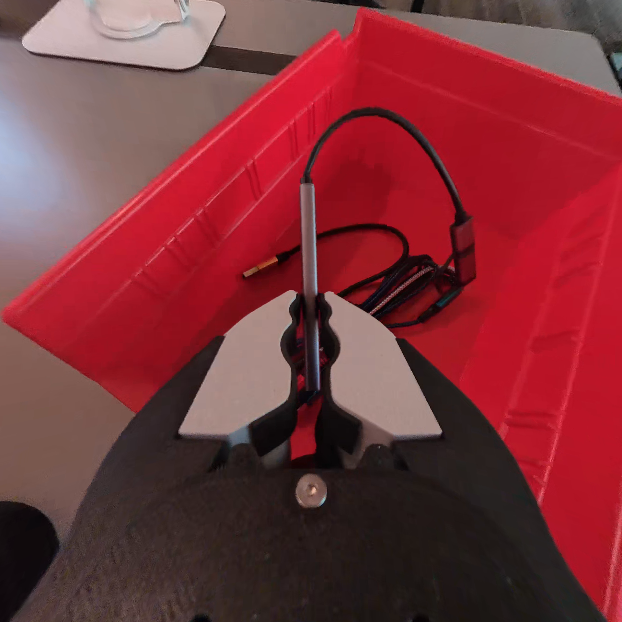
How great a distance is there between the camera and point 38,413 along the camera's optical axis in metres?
0.177

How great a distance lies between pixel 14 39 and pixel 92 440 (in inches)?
20.32

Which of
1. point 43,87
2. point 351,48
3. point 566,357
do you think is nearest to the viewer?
point 566,357

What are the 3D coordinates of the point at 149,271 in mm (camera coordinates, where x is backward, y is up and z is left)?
(-137, 20, 84)

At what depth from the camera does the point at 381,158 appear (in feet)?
0.822

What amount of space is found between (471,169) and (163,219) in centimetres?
23.6

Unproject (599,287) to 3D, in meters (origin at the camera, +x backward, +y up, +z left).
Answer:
(-0.135, 0.012, -0.149)

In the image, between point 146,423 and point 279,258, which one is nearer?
point 146,423

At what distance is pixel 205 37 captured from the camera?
1.121 ft

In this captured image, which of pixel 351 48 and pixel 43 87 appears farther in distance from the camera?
pixel 43 87

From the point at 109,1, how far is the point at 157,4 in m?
0.065

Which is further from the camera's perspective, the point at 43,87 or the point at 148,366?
the point at 43,87

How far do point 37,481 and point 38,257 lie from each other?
6.82 inches

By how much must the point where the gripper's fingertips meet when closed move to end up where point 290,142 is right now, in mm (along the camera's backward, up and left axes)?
(-39, 111, 14)

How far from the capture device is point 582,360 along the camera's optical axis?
0.395 feet

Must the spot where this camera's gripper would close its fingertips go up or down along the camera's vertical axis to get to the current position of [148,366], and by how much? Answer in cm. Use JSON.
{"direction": "down", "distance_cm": 4.4}

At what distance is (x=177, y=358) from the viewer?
0.615 ft

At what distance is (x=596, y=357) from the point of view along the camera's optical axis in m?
0.116

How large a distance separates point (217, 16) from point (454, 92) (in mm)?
383

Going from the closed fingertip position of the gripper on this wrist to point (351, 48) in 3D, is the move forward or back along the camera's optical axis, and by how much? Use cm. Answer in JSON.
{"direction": "forward", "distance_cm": 4.5}

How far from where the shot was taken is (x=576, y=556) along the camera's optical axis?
8.5cm

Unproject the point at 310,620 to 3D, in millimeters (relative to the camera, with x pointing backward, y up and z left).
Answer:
(-36, -43, 0)

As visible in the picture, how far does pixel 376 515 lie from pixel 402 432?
0.86 inches

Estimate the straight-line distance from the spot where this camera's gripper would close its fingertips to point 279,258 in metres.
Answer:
0.078

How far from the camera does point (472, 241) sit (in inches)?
5.86

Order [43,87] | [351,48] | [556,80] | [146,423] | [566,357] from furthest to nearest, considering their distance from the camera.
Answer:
[43,87] > [351,48] > [556,80] > [566,357] > [146,423]

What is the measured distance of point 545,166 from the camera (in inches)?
7.52
